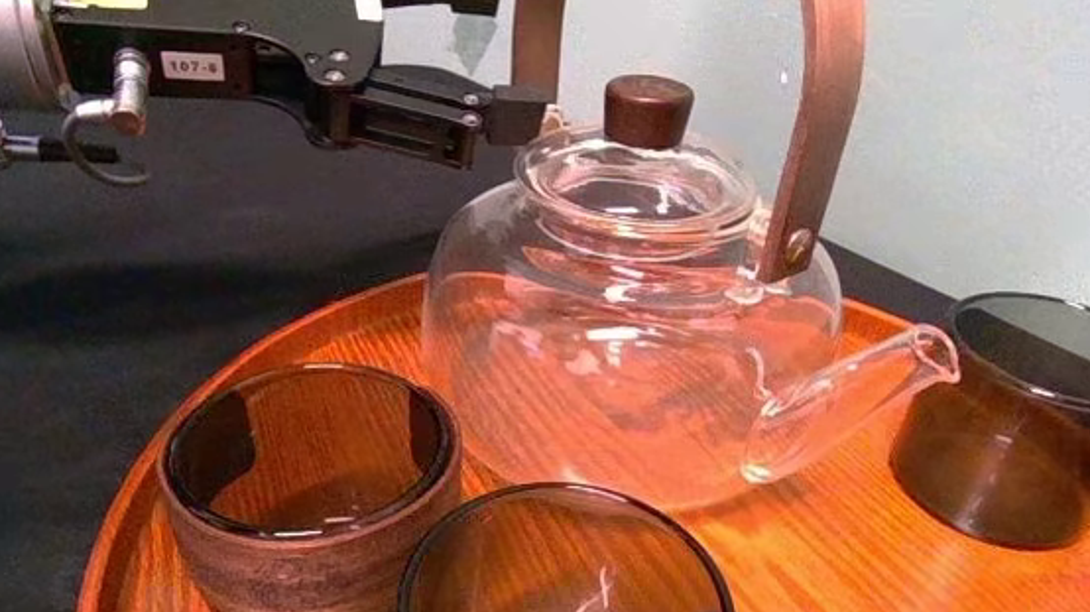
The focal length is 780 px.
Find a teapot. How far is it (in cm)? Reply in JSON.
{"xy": [634, 317], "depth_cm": 22.2}
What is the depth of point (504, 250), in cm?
23.9
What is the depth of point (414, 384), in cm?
21.3
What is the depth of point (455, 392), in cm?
25.8
